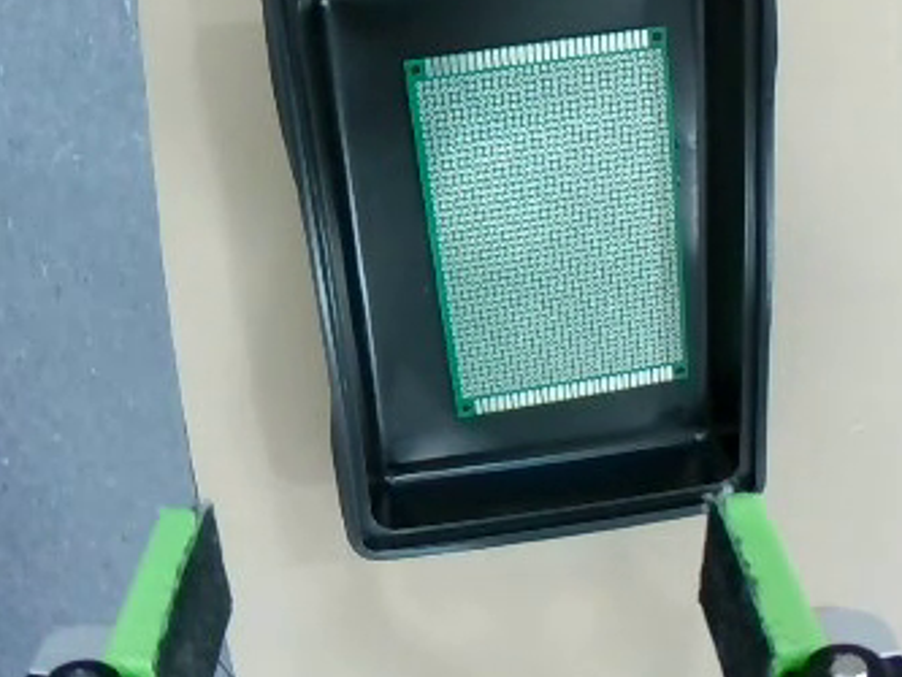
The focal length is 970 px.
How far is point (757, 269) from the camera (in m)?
0.279
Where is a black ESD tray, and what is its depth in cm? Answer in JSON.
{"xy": [429, 480], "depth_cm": 31.9}
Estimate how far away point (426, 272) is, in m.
0.302
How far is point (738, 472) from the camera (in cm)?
30.6
